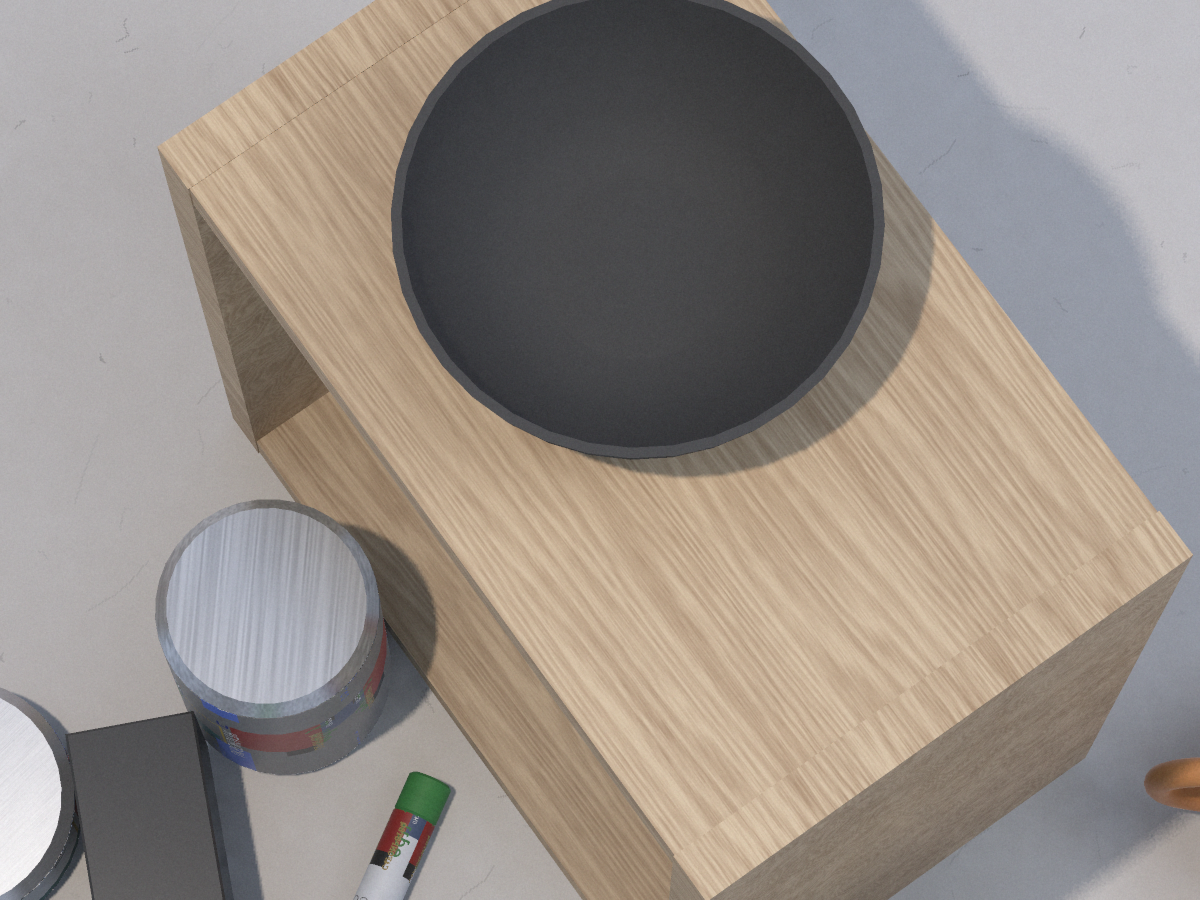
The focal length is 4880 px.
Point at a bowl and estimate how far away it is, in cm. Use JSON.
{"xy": [637, 224], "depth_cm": 142.1}
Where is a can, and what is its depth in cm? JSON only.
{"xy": [275, 635], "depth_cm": 160.2}
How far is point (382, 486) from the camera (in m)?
1.712
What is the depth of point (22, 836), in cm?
166.2
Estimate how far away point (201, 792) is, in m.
1.634
